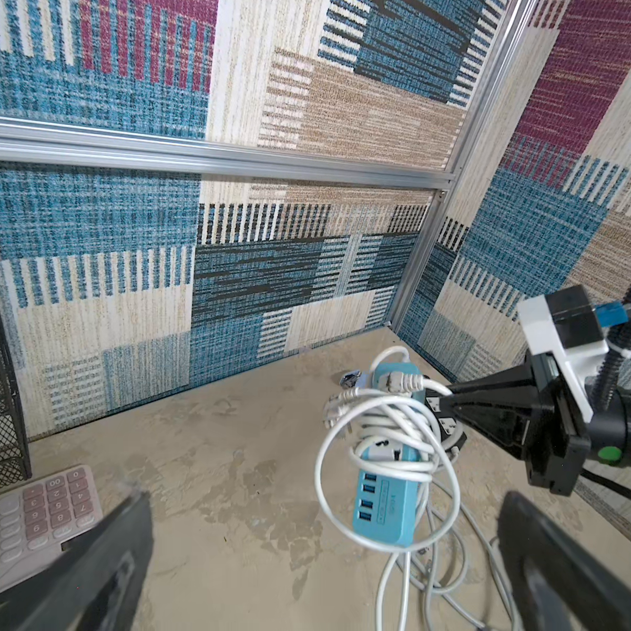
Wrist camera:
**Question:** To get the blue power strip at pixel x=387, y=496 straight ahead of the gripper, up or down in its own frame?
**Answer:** Down.

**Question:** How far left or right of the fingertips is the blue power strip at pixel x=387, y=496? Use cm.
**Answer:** 5.3 cm to the right.

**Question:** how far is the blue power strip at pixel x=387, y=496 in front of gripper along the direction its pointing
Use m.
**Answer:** 0.144 m.

